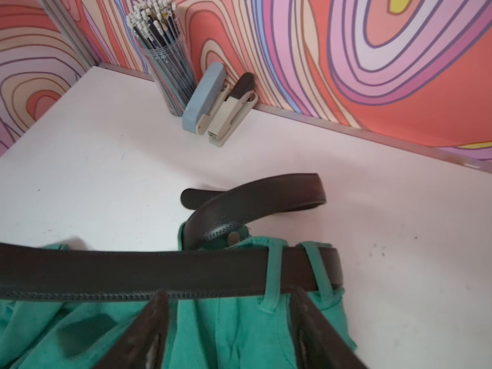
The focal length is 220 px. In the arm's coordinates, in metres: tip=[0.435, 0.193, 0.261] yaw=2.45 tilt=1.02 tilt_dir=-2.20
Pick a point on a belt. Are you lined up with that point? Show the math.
Belt: pixel (133, 272)
Spot straight below the gripper: (248, 313)
Gap right in the picture ≈ -0.082 m
Gap up in the picture ≈ 0.023 m
Picture right, in the arm's axes = (cos(yaw), sin(yaw)) = (cos(2.45), sin(2.45)) = (-0.770, 0.638)
Picture up, in the arm's axes = (-sin(yaw), cos(yaw)) = (-0.638, -0.770)
Move = gap right × picture right + gap up × picture up = -0.082 × (-0.770, 0.638) + 0.023 × (-0.638, -0.770) = (0.048, -0.070) m
Goal = tip + move = (0.435, 0.193) + (0.048, -0.070) = (0.483, 0.123) m
Length of the move = √(0.048² + (-0.070)²) = 0.085 m
Lined up (within 0.02 m)? 0.085 ≥ 0.02, so no
